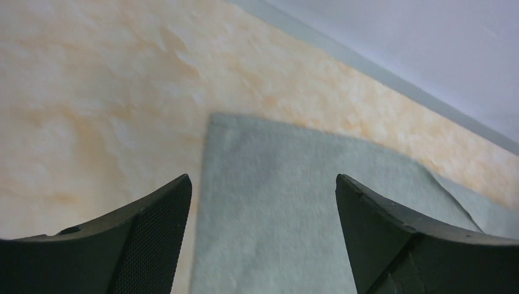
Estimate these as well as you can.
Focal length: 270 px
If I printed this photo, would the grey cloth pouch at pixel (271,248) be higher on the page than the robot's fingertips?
no
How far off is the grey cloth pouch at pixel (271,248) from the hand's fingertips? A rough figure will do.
about 11 centimetres
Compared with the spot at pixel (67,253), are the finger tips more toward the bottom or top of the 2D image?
top
